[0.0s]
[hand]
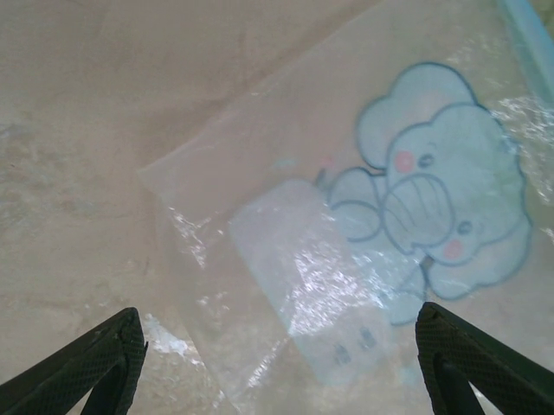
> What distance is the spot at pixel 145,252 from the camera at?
Close to 213 mm.
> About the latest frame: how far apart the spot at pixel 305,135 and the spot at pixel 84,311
Roughly 180 mm in a straight line.
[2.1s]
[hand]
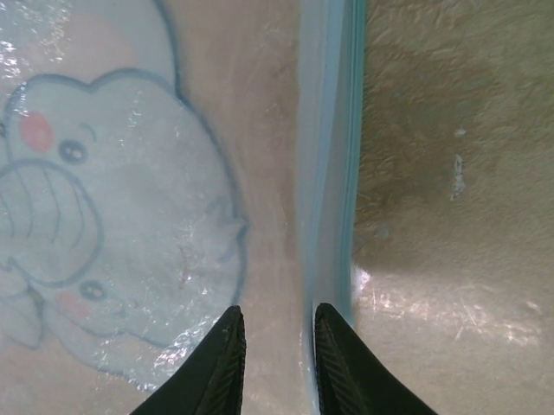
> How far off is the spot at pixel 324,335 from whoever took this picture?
Close to 81 mm.
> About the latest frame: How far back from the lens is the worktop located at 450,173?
Approximately 90 mm.
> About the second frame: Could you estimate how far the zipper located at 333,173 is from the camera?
100 mm, roughly.
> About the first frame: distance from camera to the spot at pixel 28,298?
Roughly 205 mm.
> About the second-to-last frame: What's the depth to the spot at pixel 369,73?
It's roughly 222 mm from the lens.
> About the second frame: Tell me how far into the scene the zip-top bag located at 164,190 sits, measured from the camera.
Roughly 120 mm.
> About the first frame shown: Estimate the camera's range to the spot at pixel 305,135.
Depth: 221 mm.
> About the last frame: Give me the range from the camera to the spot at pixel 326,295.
Its depth is about 114 mm.
